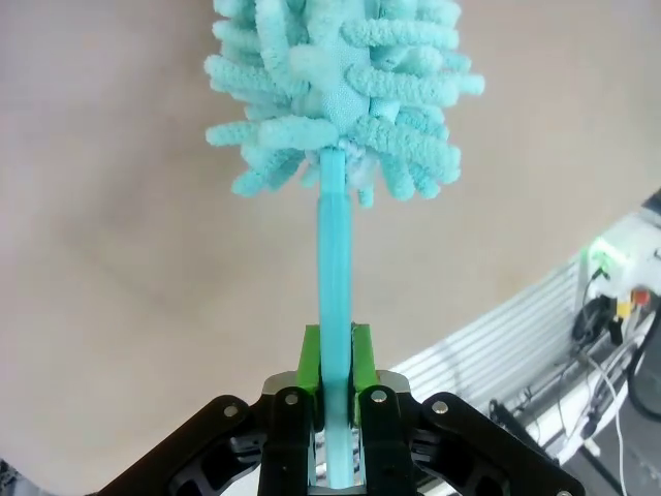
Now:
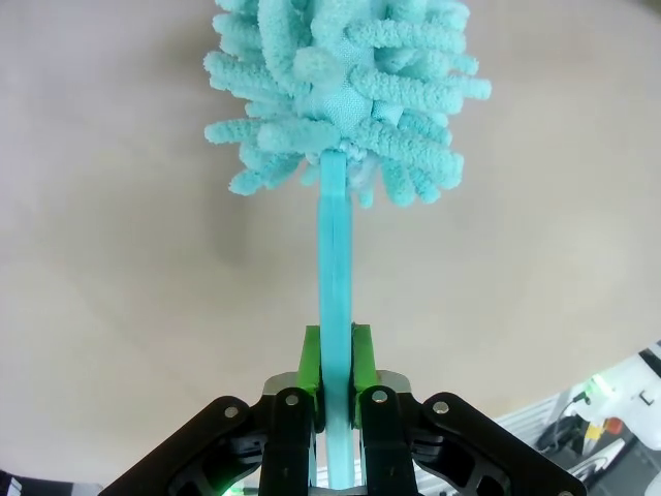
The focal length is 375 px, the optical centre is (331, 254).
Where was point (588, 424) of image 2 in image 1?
[615, 301]
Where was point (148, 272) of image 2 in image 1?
[141, 221]
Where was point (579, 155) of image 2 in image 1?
[499, 19]
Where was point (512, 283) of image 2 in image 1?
[478, 149]
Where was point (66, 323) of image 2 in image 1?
[81, 300]
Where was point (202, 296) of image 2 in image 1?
[194, 229]
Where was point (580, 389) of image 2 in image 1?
[596, 264]
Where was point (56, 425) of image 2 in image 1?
[98, 418]
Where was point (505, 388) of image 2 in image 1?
[511, 261]
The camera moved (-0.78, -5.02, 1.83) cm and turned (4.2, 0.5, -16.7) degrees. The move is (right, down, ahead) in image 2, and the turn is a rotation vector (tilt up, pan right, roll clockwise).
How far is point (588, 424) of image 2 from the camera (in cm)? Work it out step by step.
Same point in image 1: (615, 301)
Lens distortion: too large to triangulate
Depth by eye ~ 67.4 cm
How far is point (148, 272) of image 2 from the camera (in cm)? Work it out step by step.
Same point in image 1: (141, 221)
Lens distortion: too large to triangulate
Depth by eye ~ 20.2 cm
